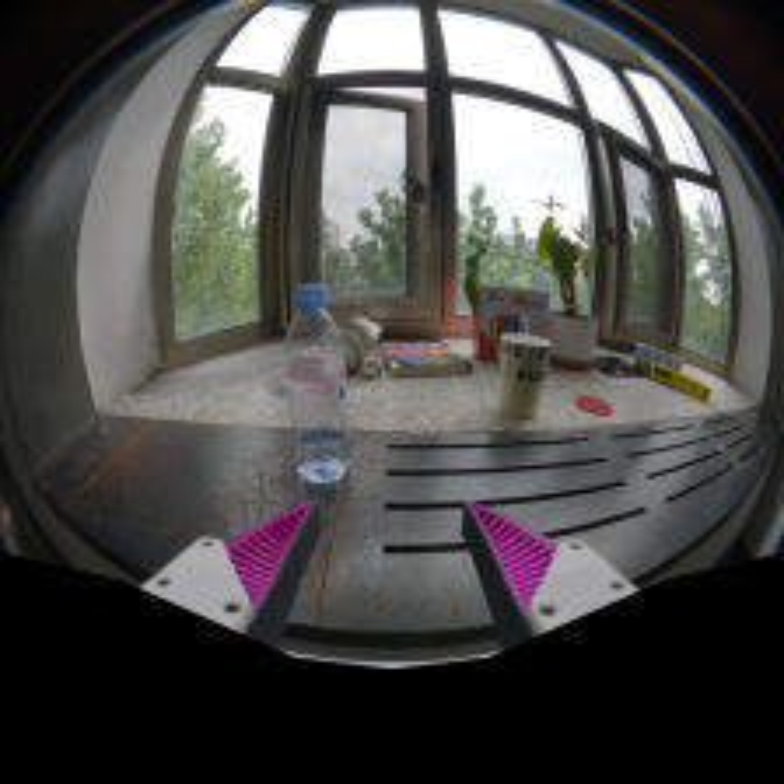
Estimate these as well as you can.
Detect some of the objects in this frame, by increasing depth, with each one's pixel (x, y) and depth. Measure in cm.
- clear plastic water bottle: [313, 348]; 28.0 cm
- white paper cup: [523, 358]; 45.5 cm
- red round coaster: [593, 404]; 53.2 cm
- white crumpled object: [358, 334]; 68.5 cm
- potted green plant: [477, 243]; 71.5 cm
- potted green plant: [572, 334]; 72.5 cm
- book: [418, 358]; 74.2 cm
- book: [502, 309]; 77.2 cm

